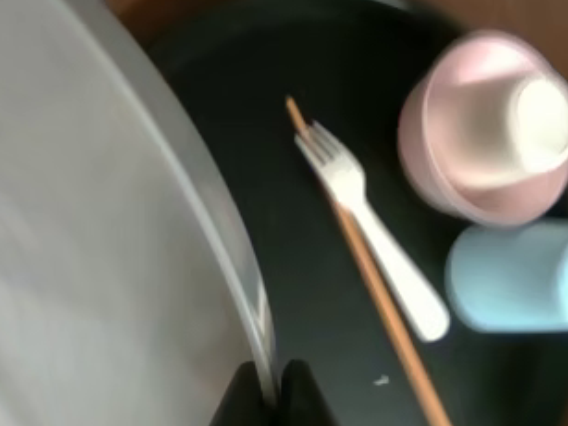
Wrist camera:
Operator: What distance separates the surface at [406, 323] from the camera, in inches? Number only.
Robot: 15.5
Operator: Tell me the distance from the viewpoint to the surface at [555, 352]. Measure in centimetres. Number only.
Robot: 43.6
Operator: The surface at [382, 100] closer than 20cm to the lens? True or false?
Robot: false
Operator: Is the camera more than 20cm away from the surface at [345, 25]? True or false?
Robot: true
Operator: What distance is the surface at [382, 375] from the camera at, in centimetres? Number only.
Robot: 38.2
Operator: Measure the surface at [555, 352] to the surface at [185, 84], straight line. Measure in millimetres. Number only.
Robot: 320
